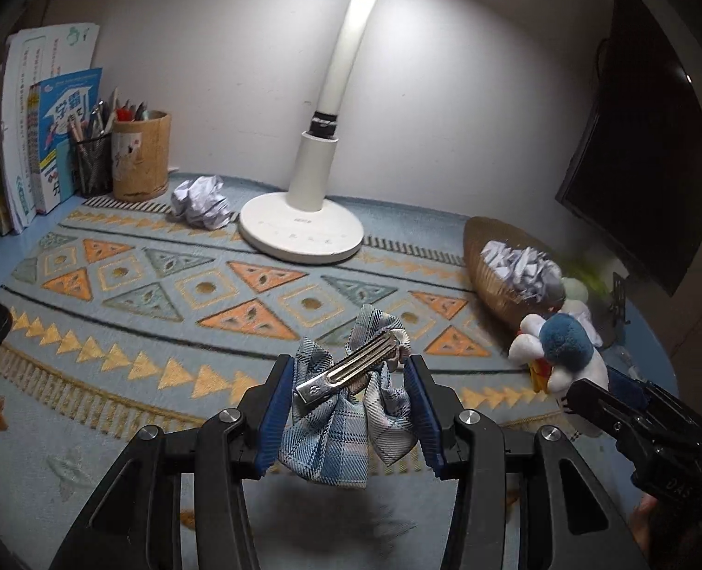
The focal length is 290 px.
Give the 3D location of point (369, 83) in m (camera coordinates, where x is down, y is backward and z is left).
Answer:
(-0.283, -0.328, -0.027)

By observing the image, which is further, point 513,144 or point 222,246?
point 513,144

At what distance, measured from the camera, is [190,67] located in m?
0.275

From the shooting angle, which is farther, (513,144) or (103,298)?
(513,144)

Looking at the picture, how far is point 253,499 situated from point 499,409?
0.216m

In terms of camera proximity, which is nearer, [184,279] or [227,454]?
[227,454]

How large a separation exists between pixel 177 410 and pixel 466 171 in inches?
19.20

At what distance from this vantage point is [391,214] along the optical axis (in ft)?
1.489

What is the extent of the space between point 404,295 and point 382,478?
0.198 m

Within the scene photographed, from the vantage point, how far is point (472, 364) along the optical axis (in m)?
0.255

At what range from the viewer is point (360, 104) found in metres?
0.348

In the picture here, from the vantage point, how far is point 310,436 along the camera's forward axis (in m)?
0.096

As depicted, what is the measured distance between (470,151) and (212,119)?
1.330 ft

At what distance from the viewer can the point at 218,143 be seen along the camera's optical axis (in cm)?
36.1

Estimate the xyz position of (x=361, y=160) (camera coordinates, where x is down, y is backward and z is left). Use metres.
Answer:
(-0.189, -0.403, -0.016)

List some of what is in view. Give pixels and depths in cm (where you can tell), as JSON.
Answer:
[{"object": "blue plaid bow hair clip", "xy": [347, 410]}, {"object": "crumpled paper ball", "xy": [201, 201], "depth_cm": 28.0}, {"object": "white desk lamp", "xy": [305, 229], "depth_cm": 32.9}, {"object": "dark monitor", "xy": [644, 164]}, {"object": "patterned mat", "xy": [166, 280], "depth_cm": 22.8}]

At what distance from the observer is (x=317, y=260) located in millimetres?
302

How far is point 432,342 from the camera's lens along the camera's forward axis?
0.265 m
